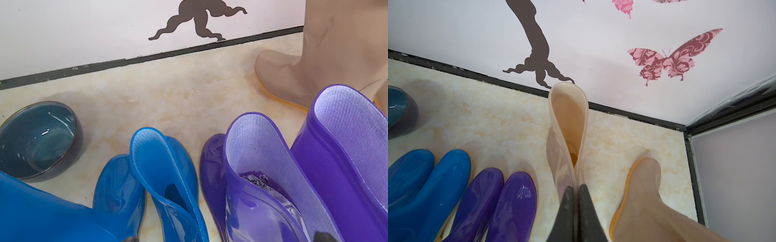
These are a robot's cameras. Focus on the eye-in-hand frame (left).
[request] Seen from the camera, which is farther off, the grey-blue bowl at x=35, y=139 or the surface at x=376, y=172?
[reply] grey-blue bowl at x=35, y=139
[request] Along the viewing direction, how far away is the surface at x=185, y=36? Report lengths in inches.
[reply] 24.6
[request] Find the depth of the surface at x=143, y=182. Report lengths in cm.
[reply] 18.8
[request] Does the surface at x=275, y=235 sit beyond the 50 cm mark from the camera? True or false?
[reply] false
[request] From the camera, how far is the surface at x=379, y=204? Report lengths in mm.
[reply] 161
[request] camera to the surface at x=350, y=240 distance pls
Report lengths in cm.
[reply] 20.2
